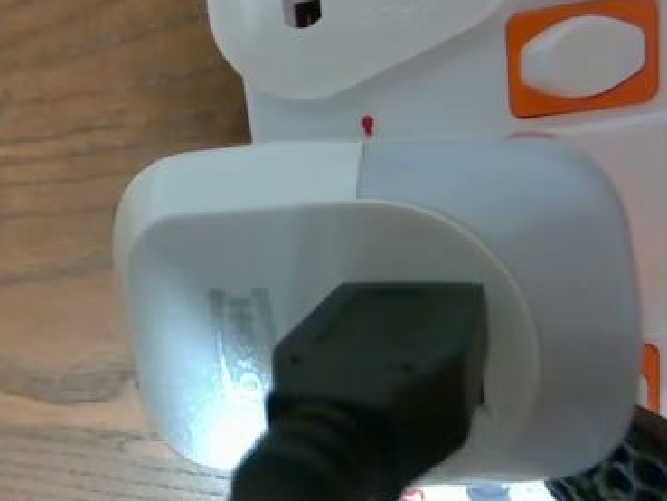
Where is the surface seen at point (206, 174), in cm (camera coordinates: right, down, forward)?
(-1.7, -1.0, 7.7)

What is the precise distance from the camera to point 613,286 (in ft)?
0.229

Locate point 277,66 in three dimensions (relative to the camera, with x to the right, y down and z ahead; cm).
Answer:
(-0.9, -3.0, 9.6)

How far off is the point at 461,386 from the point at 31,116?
13.7 centimetres

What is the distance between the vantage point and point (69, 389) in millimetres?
162

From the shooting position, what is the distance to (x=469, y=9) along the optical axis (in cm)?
8.7

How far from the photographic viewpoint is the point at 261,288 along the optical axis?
7.4 cm

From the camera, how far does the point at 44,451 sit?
171 millimetres

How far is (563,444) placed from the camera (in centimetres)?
7.3

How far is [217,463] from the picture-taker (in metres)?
0.089

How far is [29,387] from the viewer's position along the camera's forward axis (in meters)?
0.166

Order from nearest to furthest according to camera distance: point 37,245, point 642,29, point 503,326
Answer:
point 503,326
point 642,29
point 37,245

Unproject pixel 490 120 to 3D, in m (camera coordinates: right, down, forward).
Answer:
(0.023, -0.020, 0.093)

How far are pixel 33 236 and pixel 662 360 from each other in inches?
5.70

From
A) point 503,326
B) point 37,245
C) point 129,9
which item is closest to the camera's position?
point 503,326

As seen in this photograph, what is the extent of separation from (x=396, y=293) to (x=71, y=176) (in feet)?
0.364

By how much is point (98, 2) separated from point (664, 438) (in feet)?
0.445

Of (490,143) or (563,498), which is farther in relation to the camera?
(563,498)

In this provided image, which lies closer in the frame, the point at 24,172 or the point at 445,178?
the point at 445,178

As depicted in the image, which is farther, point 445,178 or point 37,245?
point 37,245

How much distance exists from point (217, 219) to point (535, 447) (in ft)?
0.152

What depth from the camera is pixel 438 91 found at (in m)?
0.092

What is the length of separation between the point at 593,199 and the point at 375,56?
3.9 centimetres
